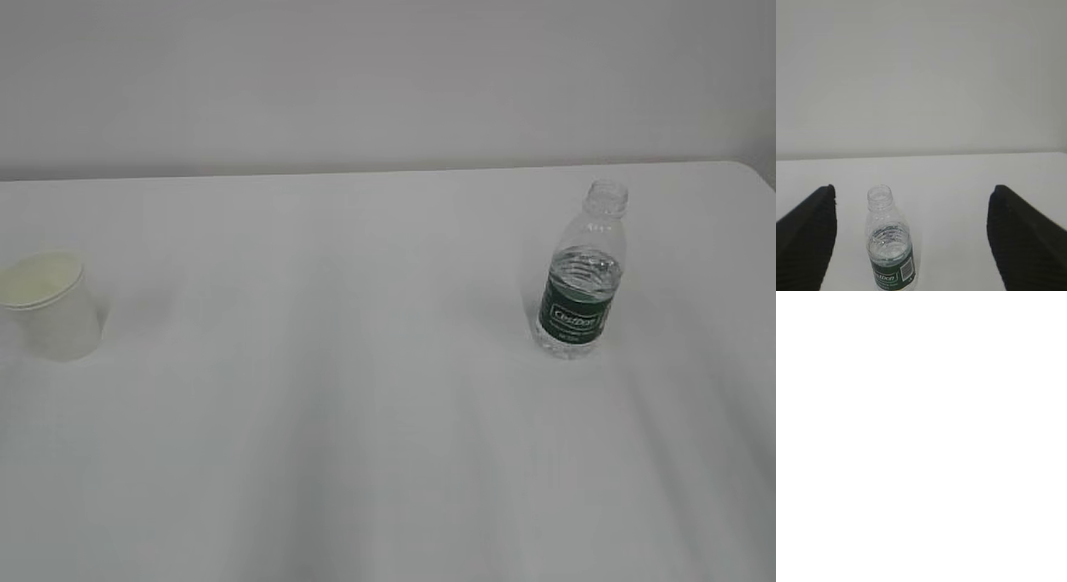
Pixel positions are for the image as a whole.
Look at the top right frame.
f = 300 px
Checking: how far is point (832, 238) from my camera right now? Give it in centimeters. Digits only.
11.0
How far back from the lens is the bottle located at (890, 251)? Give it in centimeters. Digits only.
37.3
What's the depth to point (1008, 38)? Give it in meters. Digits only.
0.543
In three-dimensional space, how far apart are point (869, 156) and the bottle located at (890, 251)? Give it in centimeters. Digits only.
38.4
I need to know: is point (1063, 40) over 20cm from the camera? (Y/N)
Y
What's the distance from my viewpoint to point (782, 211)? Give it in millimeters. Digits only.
583
